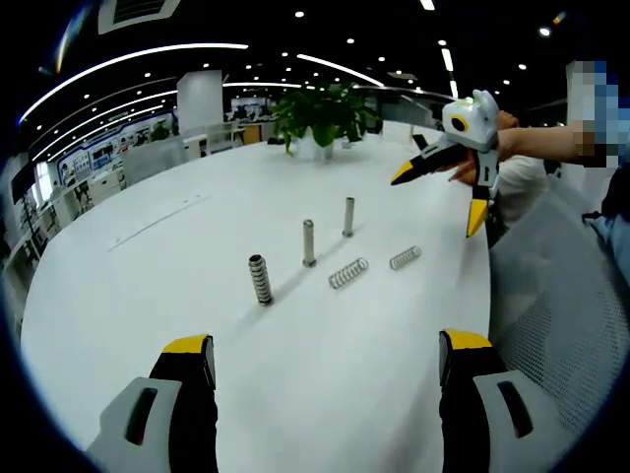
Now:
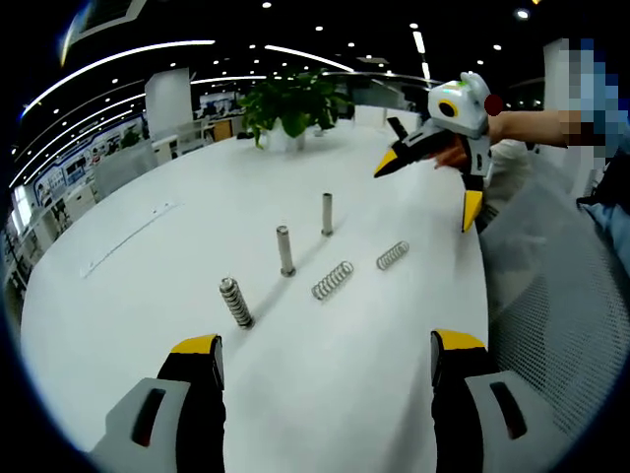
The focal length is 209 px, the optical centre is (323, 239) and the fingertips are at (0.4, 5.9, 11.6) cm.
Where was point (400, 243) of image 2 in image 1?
[412, 248]
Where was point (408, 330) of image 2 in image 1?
[416, 328]
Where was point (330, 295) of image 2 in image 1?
[345, 286]
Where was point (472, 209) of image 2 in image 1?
[477, 216]
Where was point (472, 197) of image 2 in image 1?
[477, 205]
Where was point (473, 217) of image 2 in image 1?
[478, 223]
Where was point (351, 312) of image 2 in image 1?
[363, 303]
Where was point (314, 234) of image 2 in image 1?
[335, 234]
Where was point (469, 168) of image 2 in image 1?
[477, 179]
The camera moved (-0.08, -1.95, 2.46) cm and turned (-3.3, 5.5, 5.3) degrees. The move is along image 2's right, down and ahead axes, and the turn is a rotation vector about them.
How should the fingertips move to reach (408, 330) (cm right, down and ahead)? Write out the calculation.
Same point in image 1: (416, 328)
Lens distortion: too large to triangulate
Depth by eye: about 17.2 cm
Right of the camera: about 7.9 cm
Down from the camera: about 8.6 cm
From the fingertips = (right, down, depth) - fingertips = (7.9, 8.6, 17.2) - (0.4, 5.9, 11.6) = (7.5, 2.7, 5.6) cm
Between the fingers? no
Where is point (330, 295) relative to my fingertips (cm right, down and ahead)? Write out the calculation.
Same point in image 1: (345, 286)
Lens distortion: small
Corrected for the turn = (345, 286) rotated by (3.3, -5.5, -5.3) degrees = (328, 272)
Parallax in y = 272 - 295 = -23 px
Pixels from centre = 272 - 239 = 33 px
Depth = (focal length * move down - pixels from centre * move ahead) / parallax = (209 * (-1.95) - 33 * 2.46) / (-23) = (-407.55 - 81.18) / (-23) = -488.73 / (-23) = 21.2 cm
Right of the camera = (x - centre x) * depth / focal length = (330 - 323) * 21.2 / 209 = 0.7 cm
Down from the camera = (y - centre y) * depth / focal length = (295 - 239) * 21.2 / 209 = 5.7 cm
From the fingertips = (right, down, depth) - fingertips = (0.7, 5.7, 21.2) - (0.4, 5.9, 11.6) = (0.3, -0.2, 9.6) cm
Between the fingers? no
